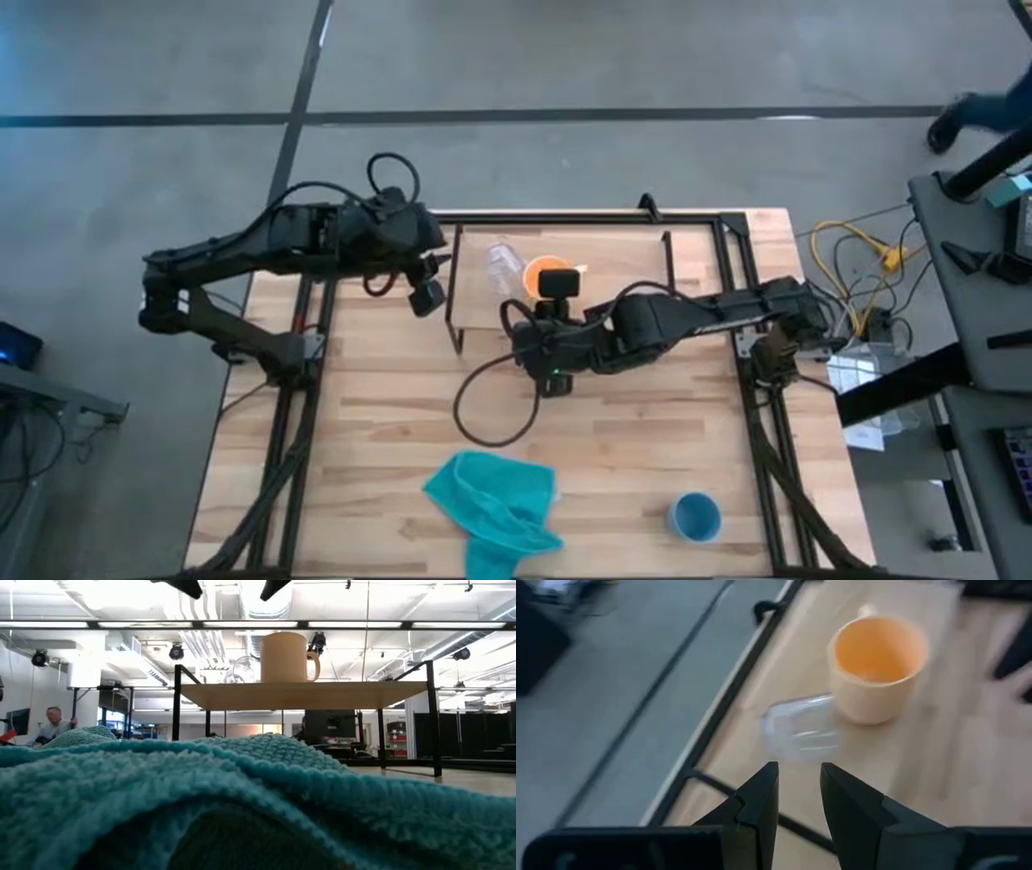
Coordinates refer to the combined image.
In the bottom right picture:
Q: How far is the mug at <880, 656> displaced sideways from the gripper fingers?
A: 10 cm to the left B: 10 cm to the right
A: B
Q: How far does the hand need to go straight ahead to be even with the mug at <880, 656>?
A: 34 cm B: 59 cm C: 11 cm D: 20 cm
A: D
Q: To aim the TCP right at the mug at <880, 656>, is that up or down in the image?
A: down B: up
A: B
